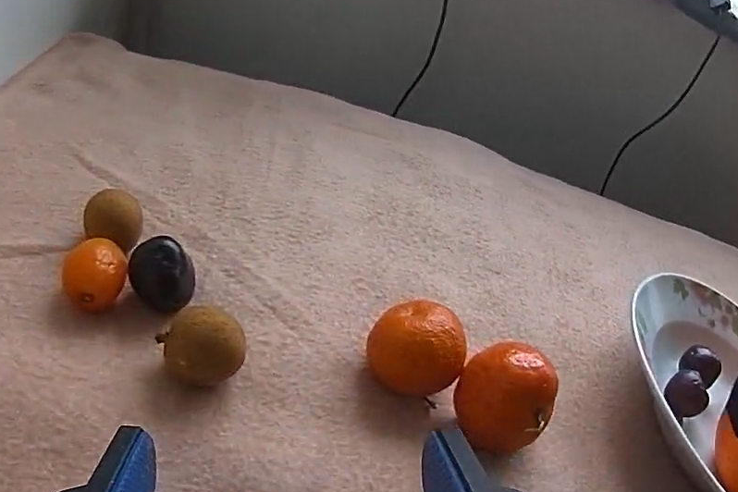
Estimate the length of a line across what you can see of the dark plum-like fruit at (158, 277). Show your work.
Actual size ≈ 2.3 cm
Edge pixels: (135, 293), (188, 257)
Size in pixels = √((188 - 135)² + (293 - 257)²) = 64 px
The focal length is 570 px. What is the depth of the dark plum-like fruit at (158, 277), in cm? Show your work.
Depth = focal length × actual size / size in pixels = 570 × 2.3 / 64 = 20.5 cm
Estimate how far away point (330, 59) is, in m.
0.476
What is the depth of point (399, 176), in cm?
31.8
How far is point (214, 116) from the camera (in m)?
0.315
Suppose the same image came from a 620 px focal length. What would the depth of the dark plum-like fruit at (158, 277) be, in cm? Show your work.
Depth = focal length × actual size / size in pixels = 620 × 2.3 / 64 = 22.3 cm
